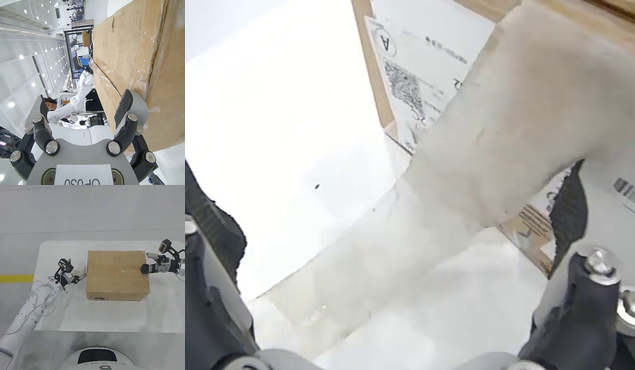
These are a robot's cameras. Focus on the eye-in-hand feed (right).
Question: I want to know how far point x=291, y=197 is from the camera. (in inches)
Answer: 10.0in.

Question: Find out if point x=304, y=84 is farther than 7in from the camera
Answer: Yep.

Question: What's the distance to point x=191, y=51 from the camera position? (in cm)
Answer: 128.6cm.

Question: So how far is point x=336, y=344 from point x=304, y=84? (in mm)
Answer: 190mm.

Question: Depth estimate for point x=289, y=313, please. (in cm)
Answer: 22.6cm.

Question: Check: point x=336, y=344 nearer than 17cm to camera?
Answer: Nope.

